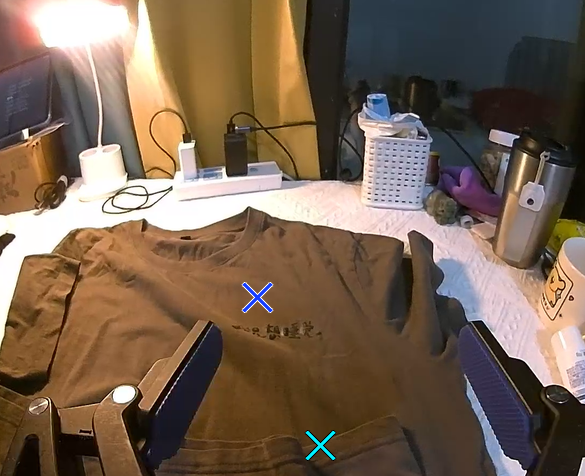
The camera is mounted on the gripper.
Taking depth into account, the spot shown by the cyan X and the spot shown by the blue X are 169 mm apart.
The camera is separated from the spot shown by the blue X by 338 mm.
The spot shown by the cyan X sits 200 mm from the camera.
